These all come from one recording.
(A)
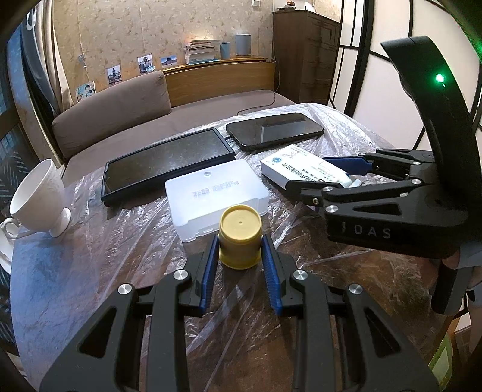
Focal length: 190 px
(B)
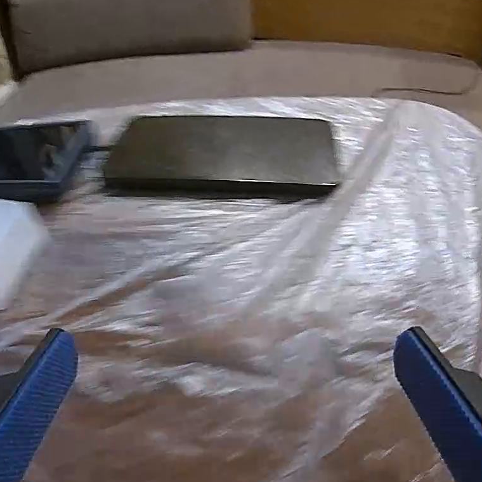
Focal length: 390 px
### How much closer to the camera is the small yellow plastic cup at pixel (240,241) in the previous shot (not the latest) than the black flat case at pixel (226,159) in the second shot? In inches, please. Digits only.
5

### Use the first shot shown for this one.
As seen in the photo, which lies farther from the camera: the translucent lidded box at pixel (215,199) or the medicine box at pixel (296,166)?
medicine box

